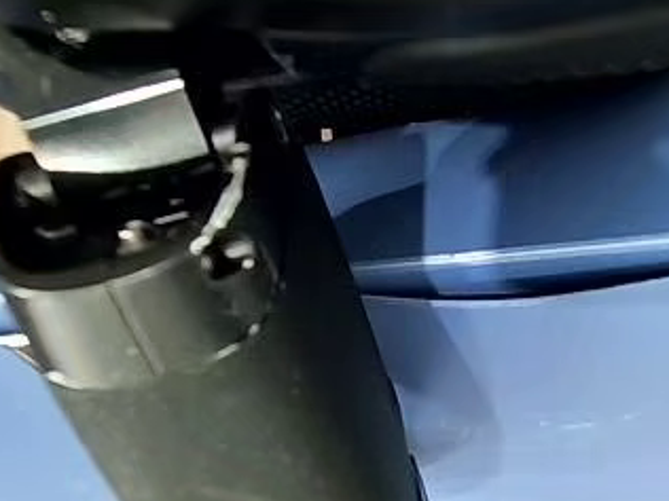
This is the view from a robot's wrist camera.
Looking at this photo, is point (356, 13) or point (665, 136) farther from where the picture was taken? Format: JSON
=> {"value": "point (665, 136)"}
Estimate depth: point (456, 468). [centimetres] Format: JSON
=> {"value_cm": 12.0}
Does point (352, 406) fall at a range of less than 10 centimetres from the camera? Format: JSON
=> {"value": true}
How far is point (322, 396) from where the picture was taken in centimetres? Format: JSON
=> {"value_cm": 6.3}
Could you estimate how far point (56, 451) is from the camera in centimetres? Format: JSON
=> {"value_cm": 11.5}
Quick one: depth of point (540, 216) in centimetres? Format: JSON
=> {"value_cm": 9.4}
Estimate the distance that separates point (540, 216) and point (456, 468). [centimetres] Format: JSON
=> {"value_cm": 5.4}
So how far is point (352, 406) from point (56, 451) in centimetres? Format: JSON
=> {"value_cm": 7.1}
